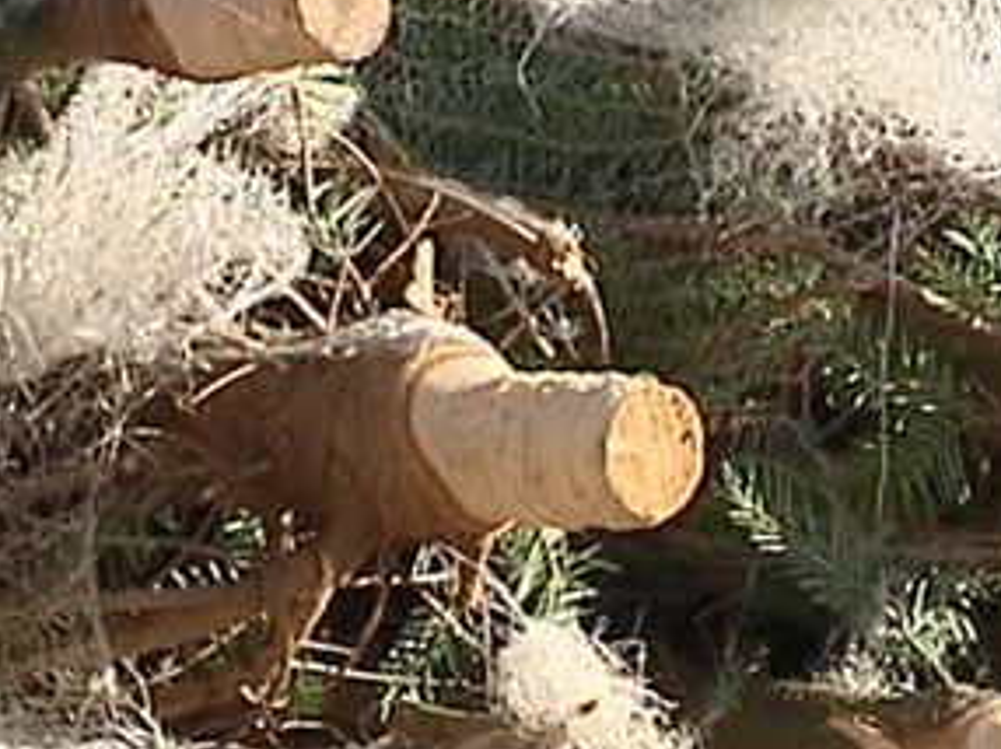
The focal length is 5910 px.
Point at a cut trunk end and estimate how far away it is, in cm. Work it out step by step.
Location: (442, 439)
Endpoints: (190, 425), (701, 456)
Apparent size = sqrt((701 - 190)^2 + (456 - 425)^2) = 512 px
Real size: about 24.0 cm
Depth = focal length * real size / apparent size = 5910 * 24.0 / 512 = 277.0 cm
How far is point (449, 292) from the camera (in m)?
3.002
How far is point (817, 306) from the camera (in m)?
3.015
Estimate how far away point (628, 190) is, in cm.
304.2
